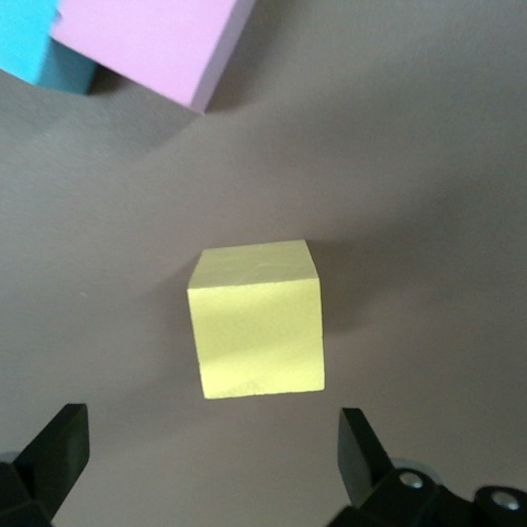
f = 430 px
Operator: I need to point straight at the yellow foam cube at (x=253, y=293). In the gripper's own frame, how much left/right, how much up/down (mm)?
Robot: It's 16 millimeters to the right and 48 millimeters up.
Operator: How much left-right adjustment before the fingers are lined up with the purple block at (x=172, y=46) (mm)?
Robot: It comes to 16 millimeters to the left.
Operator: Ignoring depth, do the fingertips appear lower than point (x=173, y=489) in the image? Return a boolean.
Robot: False.
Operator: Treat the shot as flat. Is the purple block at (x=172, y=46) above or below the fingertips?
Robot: In the shot, the purple block at (x=172, y=46) is above the fingertips.
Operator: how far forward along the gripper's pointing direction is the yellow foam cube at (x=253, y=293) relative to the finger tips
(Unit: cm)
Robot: 3.2 centimeters more.
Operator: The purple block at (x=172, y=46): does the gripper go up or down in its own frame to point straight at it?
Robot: In the tool frame, the vertical direction toward the purple block at (x=172, y=46) is up.
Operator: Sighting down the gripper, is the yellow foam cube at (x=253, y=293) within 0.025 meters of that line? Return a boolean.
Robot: False
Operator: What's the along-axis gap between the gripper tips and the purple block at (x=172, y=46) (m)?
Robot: Around 0.012 meters to go.
